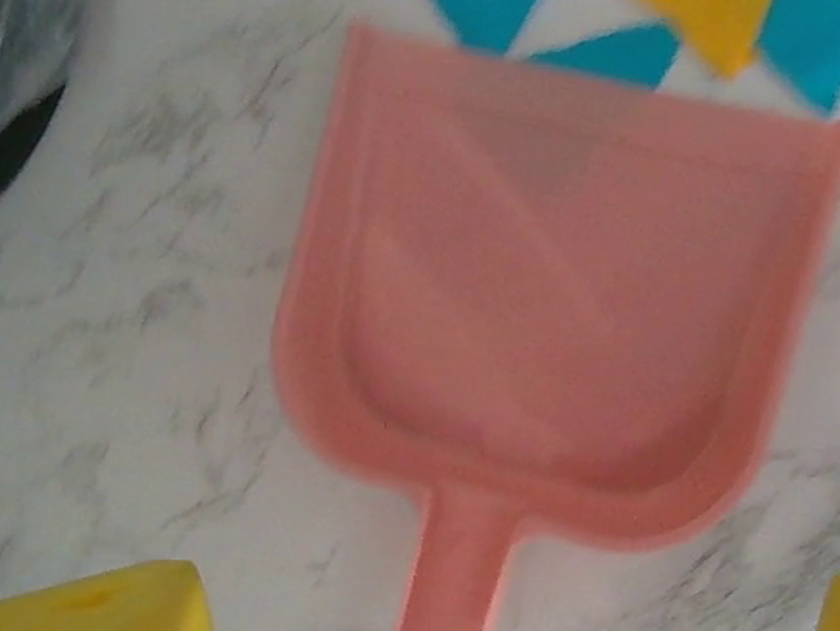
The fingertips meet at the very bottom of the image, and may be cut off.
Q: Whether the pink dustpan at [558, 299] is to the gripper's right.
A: yep
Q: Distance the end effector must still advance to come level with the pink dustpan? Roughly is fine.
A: 5 inches
